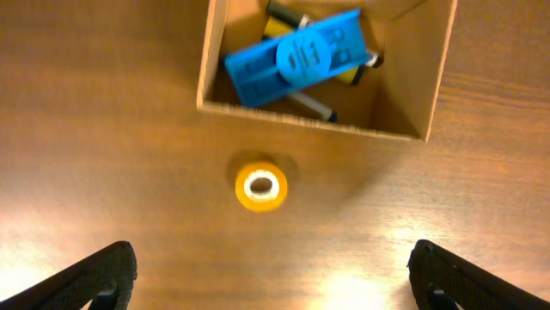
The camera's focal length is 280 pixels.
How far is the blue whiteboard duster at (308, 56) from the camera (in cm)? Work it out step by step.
Actual size ≈ 13.6 cm
Edge pixels: (235, 84), (362, 36)
Apparent size = √((362 - 235)² + (84 - 36)²) = 136 px
Depth = focal length × actual size / apparent size = 280 × 13.6 / 136 = 28.0 cm
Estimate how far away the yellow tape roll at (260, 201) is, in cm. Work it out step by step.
Actual size ≈ 5.7 cm
Edge pixels: (235, 186), (287, 186)
Apparent size = 287 - 235 = 52 px
Depth = focal length × actual size / apparent size = 280 × 5.7 / 52 = 30.7 cm
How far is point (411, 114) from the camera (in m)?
0.255
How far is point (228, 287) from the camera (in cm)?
33.3
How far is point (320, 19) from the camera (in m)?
0.308
